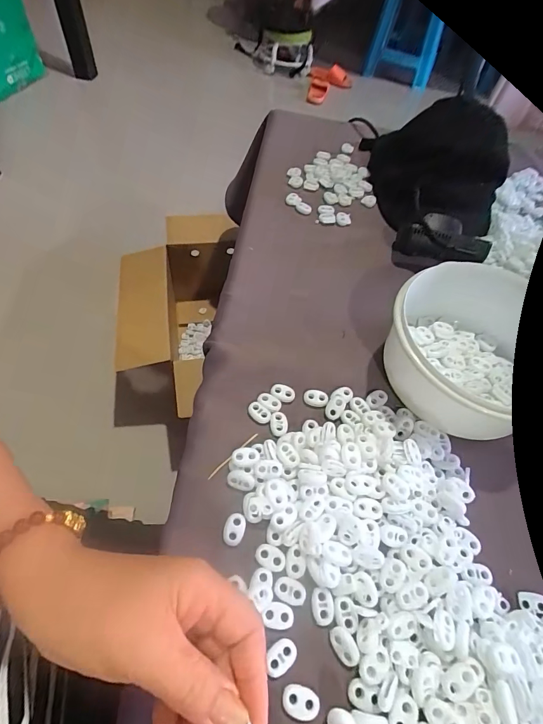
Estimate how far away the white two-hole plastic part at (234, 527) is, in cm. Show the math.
Opposite edges: (239, 513), (229, 546)
True size: about 2.6 cm
Size in the image = sqrt((239 - 229)^2 + (546 - 513)^2) = 34 px
Focal length: about 380 px
Distance from the camera = focal length * true size / size in the image = 380 * 2.6 / 34 = 29.1 cm
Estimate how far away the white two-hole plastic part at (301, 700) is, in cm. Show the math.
Opposite edges: (282, 703), (320, 703)
True size: about 2.3 cm
Size in the image = 320 - 282 = 38 px
Distance from the camera = focal length * true size / size in the image = 380 * 2.3 / 38 = 23.0 cm
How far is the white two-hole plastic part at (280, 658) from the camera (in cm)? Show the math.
Opposite edges: (281, 638), (281, 677)
True size: about 2.5 cm
Size in the image = 677 - 638 = 39 px
Distance from the camera = focal length * true size / size in the image = 380 * 2.5 / 39 = 24.4 cm
